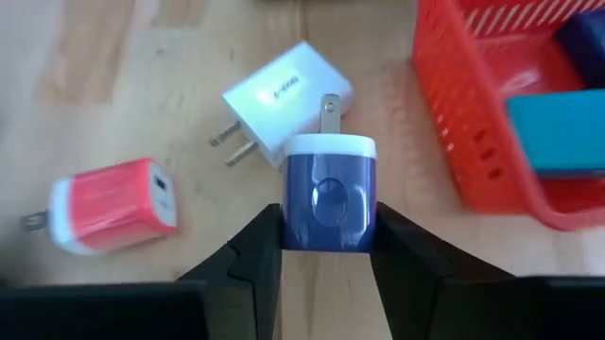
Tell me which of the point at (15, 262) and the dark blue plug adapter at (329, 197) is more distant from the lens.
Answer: The point at (15, 262) is further away.
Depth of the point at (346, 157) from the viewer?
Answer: Around 3.4 in.
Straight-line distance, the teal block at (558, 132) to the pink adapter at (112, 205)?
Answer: 7.0 in or so.
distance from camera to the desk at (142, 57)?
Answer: It's 6.6 in away.
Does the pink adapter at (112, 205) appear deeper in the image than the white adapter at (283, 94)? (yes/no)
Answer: no
